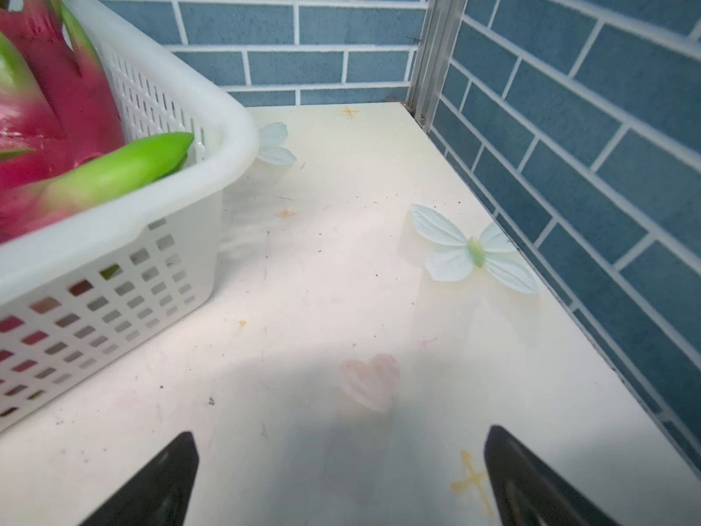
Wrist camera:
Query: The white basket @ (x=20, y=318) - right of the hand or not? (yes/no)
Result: No.
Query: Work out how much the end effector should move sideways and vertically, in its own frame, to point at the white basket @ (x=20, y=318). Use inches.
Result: Shift 4.2 in left and 1.2 in up.
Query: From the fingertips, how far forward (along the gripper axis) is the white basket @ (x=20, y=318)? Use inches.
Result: Around 0.8 in forward.
